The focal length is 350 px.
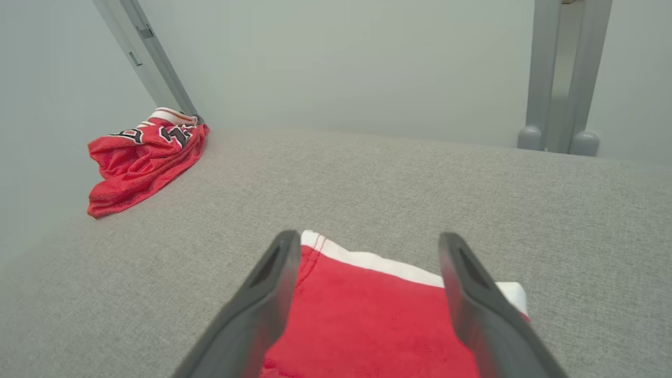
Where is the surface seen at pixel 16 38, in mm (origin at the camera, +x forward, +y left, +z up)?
(756, 665, 314)

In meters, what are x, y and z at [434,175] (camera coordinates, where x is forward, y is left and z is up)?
(0.355, -0.102, 0.014)

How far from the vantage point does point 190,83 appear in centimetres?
107.3

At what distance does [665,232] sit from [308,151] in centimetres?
37.1

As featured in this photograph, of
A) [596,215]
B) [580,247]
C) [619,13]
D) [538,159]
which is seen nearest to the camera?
[580,247]

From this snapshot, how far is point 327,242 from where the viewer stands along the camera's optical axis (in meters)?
0.256

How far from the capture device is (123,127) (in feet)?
3.083

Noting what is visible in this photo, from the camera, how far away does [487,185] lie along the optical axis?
1.057ft

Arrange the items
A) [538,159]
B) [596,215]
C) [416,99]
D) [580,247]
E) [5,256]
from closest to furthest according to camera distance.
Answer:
[580,247] < [596,215] < [538,159] < [416,99] < [5,256]

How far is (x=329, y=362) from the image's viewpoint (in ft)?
0.602

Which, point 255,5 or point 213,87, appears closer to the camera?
point 255,5

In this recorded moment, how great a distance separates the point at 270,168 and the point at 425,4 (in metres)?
0.392

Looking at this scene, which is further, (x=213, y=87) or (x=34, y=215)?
(x=213, y=87)

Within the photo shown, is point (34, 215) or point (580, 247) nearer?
point (580, 247)

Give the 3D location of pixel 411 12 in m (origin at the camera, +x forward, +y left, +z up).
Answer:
(0.612, -0.131, 0.303)

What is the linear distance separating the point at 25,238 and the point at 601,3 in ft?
3.860

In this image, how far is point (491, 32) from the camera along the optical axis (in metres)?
0.561

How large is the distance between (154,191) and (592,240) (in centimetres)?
49.9

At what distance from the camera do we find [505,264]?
0.243 m

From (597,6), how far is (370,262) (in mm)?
510

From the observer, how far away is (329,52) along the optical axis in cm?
74.8

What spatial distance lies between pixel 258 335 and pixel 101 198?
0.487m

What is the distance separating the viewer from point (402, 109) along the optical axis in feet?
2.426
